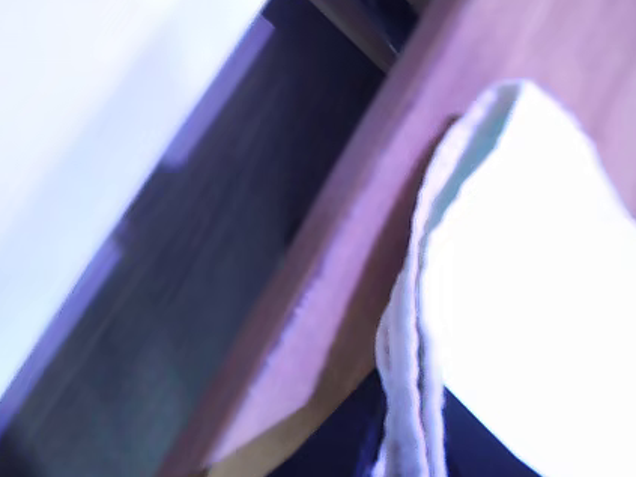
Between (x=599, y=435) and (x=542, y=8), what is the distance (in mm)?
112

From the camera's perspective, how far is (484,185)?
0.515 feet

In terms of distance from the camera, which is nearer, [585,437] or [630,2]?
[585,437]

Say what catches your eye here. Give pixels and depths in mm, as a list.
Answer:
- lifted towel [561,321]: 162 mm

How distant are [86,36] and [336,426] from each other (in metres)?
0.077

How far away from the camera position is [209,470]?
4.96 inches

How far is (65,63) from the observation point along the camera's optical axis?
0.120 meters

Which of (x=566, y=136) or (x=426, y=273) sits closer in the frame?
(x=426, y=273)

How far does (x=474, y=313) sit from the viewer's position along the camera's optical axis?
5.91 inches

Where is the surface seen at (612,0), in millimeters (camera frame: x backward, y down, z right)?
(-194, -70, 87)

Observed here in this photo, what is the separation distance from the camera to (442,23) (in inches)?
6.50

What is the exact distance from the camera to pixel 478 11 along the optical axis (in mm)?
167

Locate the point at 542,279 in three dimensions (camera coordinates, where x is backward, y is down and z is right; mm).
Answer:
(-162, 10, 55)

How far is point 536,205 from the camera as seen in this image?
0.165 meters

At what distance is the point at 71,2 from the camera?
0.396ft

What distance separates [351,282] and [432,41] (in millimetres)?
63

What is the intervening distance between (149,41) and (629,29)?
5.67 inches

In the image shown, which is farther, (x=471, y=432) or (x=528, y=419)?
(x=528, y=419)
